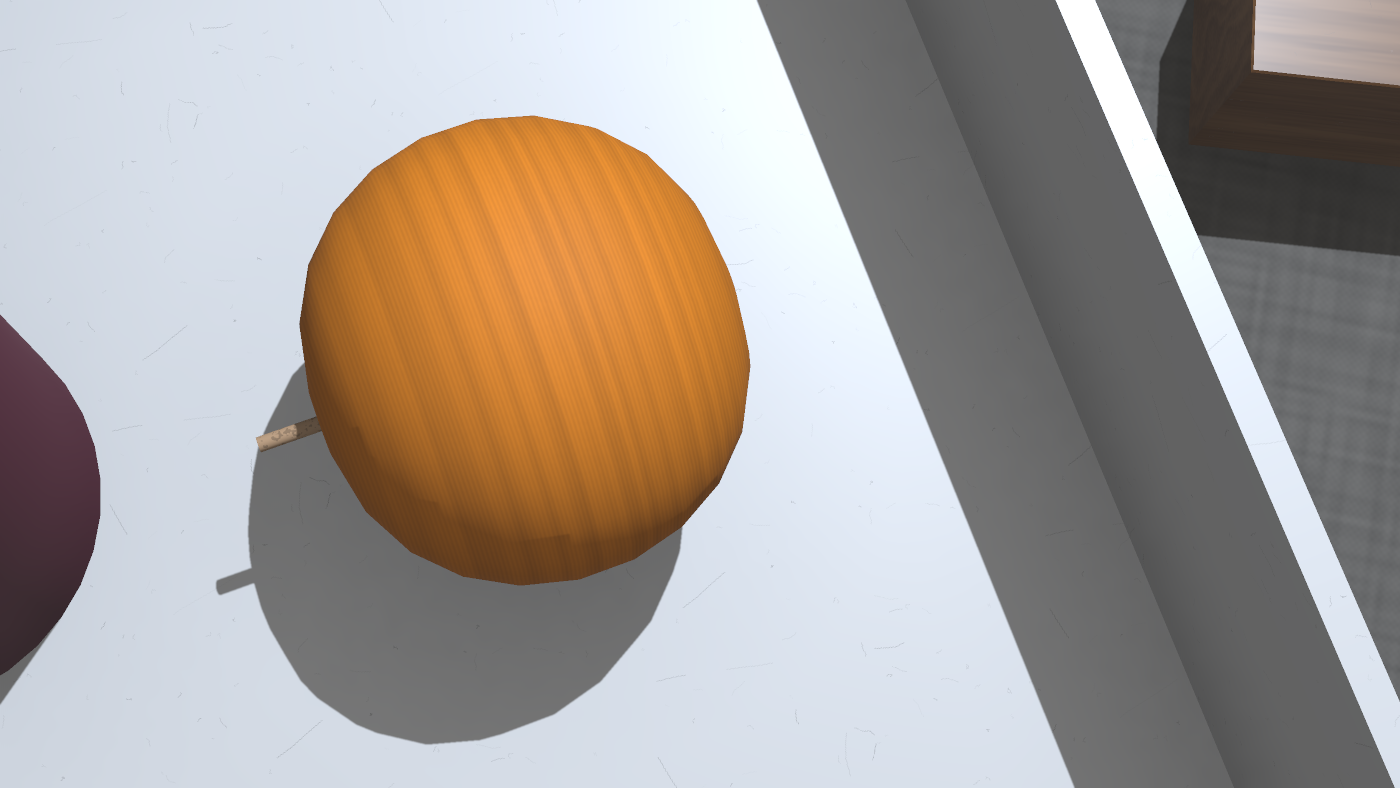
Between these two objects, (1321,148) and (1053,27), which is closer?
(1053,27)

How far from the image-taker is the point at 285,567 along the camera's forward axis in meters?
0.385

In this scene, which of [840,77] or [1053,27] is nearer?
[1053,27]

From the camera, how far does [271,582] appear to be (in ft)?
1.260

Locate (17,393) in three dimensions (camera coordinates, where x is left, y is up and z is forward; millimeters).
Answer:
(100, 0, 327)

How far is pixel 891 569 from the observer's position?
392mm

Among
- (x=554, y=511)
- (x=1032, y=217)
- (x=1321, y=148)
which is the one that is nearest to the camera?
(x=554, y=511)

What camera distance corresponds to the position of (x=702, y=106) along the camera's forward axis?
16.06 inches

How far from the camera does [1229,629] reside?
361 mm

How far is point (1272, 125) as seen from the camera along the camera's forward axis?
15.83 inches

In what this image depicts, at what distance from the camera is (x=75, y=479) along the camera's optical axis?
365mm

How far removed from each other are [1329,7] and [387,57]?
0.548 feet

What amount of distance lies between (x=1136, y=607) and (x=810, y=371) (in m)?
0.071

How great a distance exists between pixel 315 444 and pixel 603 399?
3.37 inches

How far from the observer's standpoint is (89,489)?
37.6 centimetres

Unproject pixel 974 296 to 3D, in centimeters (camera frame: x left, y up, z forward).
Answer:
(-5.0, 1.8, 40.4)

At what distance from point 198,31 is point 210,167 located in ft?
0.085

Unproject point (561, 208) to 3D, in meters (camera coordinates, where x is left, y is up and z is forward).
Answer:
(0.020, 0.027, 0.327)

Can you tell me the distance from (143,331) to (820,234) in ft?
0.400

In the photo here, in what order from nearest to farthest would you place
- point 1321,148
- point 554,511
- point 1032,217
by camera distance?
1. point 554,511
2. point 1032,217
3. point 1321,148

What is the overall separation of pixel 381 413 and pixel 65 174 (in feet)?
0.346

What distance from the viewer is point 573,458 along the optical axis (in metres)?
0.325
